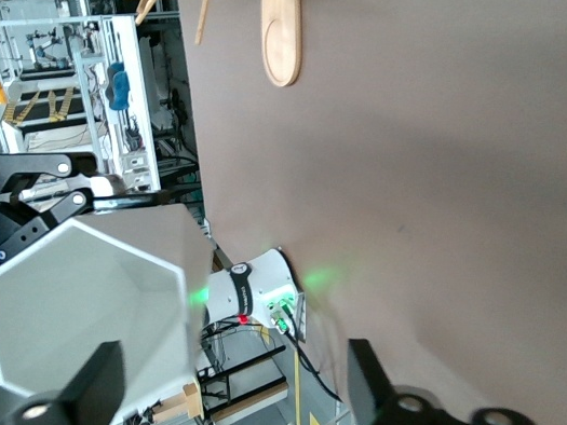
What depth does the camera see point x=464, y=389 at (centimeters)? Approximately 61.7 cm.
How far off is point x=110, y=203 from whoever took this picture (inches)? Approximately 9.8 in.
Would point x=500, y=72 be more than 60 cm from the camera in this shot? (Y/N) N
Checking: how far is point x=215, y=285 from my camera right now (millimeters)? The camera is 1041 mm from point x=215, y=285.
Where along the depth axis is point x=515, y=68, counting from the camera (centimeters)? Roughly 43.3 cm from the viewpoint.
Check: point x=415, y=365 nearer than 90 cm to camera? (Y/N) Y
